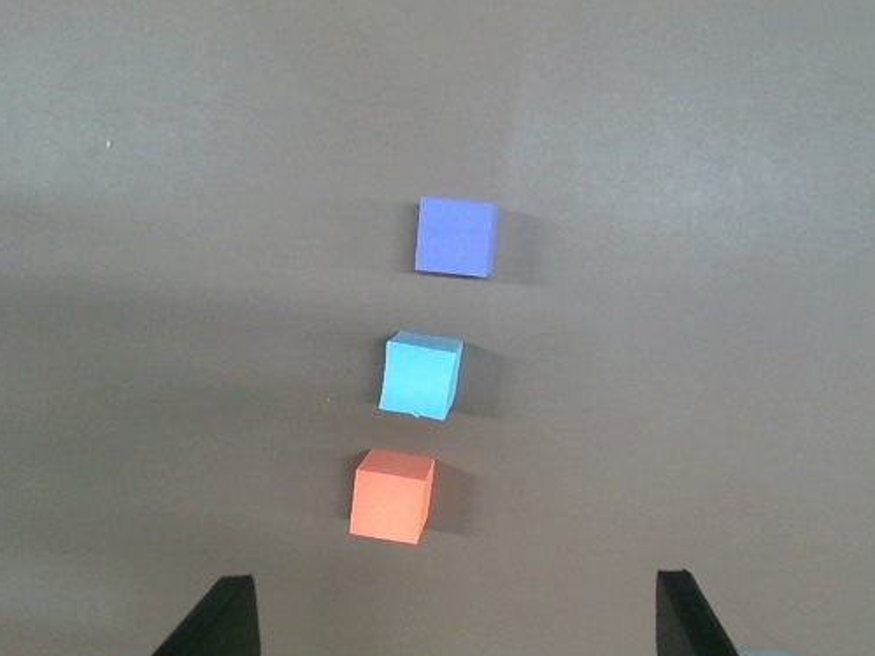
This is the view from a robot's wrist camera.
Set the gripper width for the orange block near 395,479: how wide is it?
6.5 cm
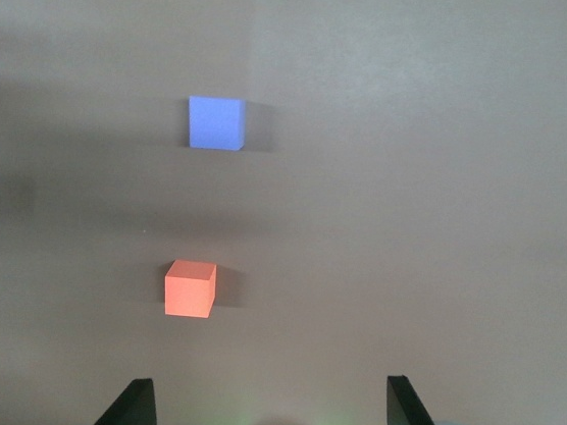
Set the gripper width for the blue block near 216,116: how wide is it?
6.5 cm
